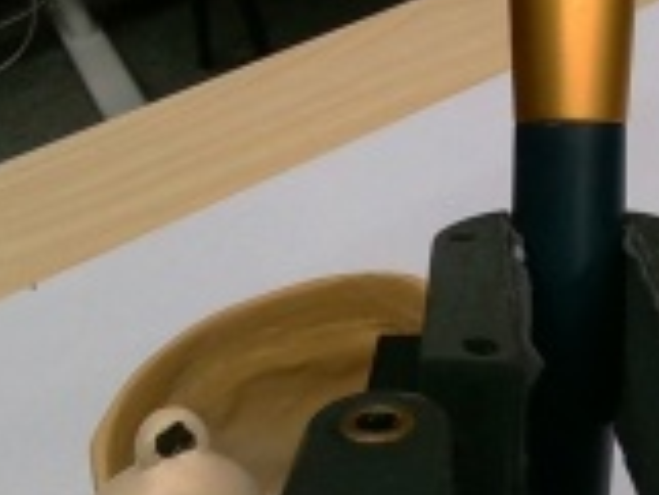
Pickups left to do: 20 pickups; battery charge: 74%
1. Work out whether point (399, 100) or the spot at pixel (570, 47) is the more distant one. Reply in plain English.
Point (399, 100), it's more distant.
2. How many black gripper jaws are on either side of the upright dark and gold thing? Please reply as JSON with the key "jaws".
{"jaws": 2}
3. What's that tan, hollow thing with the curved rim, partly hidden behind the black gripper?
A bowl or dish
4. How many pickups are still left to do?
There are 20 pickups left to do.
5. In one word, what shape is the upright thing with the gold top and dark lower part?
Cylinder
